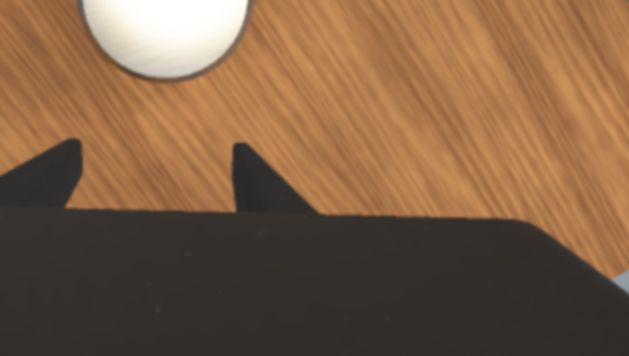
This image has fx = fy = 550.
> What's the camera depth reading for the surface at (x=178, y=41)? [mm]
246
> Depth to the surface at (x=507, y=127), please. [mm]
343
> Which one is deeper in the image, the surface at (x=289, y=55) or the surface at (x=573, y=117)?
surface at (x=573, y=117)
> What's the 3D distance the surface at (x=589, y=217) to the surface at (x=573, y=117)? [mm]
66
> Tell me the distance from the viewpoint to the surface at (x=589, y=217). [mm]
378
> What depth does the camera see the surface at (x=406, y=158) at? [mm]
336
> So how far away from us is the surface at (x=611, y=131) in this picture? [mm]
358
